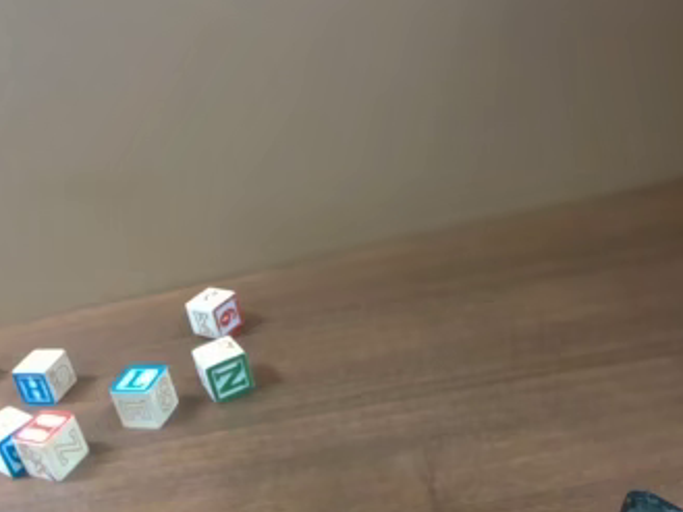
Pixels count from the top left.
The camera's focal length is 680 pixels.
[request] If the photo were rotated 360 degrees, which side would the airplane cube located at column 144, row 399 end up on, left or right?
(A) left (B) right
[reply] A
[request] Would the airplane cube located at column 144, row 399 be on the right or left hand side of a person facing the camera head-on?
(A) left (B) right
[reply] B
